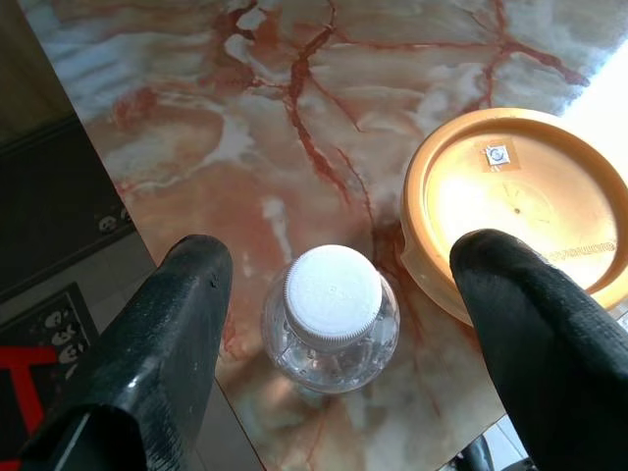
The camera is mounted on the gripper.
In this image, is point x=288, y=307 over 2 in away from the camera? (yes/no)
yes
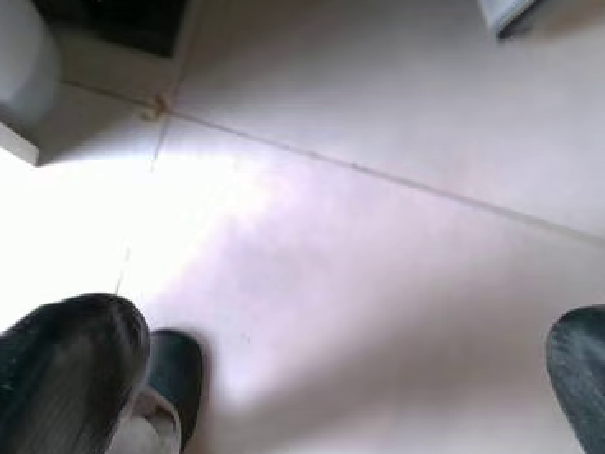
In this image, is point x=221, y=389 over 20 in away from the camera? (yes/no)
yes
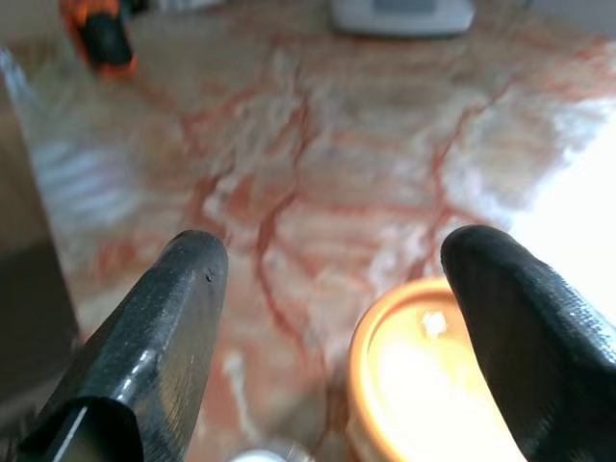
In this image, is point x=162, y=311 over 2 in away from the camera? (yes/no)
yes
